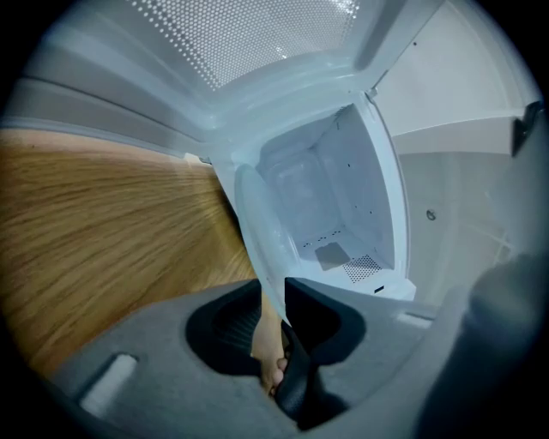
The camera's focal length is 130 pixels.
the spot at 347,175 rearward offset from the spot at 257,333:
13 centimeters
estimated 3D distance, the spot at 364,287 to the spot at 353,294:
19 centimeters
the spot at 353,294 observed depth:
6 centimeters
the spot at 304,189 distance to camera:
40 centimeters
